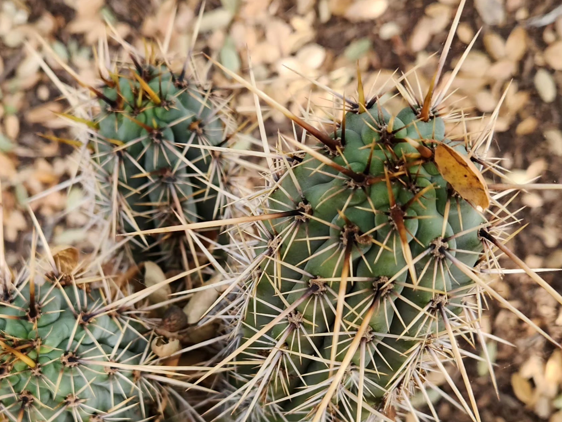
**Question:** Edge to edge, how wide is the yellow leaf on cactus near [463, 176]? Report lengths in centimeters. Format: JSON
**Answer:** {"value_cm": 1.0}

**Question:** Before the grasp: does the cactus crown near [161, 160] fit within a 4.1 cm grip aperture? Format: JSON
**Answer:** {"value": false}

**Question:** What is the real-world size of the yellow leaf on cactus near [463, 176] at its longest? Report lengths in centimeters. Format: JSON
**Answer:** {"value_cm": 2.5}

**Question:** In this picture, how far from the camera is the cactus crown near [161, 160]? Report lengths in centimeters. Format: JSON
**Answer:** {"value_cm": 38.2}

